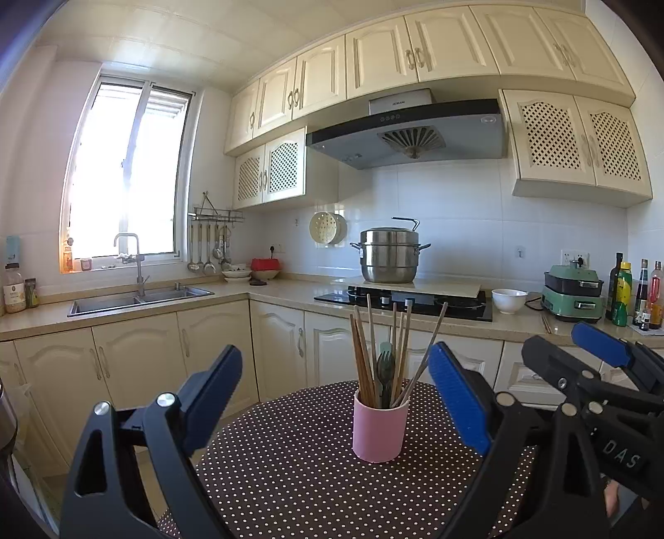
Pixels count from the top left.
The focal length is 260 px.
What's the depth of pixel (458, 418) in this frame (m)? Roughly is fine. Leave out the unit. 0.08
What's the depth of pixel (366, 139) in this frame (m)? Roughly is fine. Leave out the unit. 1.04
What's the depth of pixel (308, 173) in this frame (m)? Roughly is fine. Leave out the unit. 1.37
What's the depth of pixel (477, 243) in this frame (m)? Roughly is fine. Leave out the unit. 1.14
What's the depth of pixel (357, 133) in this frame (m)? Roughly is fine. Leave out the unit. 0.96
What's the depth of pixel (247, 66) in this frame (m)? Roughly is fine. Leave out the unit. 1.27
